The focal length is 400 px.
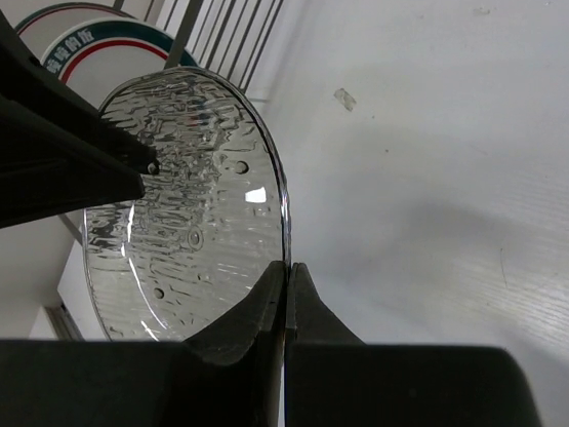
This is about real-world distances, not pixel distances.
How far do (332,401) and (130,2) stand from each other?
859 mm

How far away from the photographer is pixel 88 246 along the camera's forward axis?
222 millimetres

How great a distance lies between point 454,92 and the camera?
26.2 cm

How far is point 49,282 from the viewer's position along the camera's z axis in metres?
0.76

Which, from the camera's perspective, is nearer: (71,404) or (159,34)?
(71,404)

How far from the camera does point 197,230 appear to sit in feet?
0.61

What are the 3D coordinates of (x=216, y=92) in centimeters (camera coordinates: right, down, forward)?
(-2.8, -5.1, 17.1)

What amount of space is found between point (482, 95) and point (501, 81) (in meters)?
0.01

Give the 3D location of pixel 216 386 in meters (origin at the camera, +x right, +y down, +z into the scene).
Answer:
(-0.008, 0.019, 0.045)

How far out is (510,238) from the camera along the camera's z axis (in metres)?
0.21

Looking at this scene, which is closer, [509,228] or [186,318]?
[186,318]

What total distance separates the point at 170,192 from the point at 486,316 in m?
0.18

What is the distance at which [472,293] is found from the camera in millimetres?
220

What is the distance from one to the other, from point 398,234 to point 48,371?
9.86 inches

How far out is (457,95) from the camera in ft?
0.85

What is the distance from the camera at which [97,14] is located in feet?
1.49

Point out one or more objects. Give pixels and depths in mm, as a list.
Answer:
- green-and-red rimmed plate (90, 38): 426 mm

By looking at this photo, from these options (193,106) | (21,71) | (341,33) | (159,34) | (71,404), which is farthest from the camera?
(159,34)
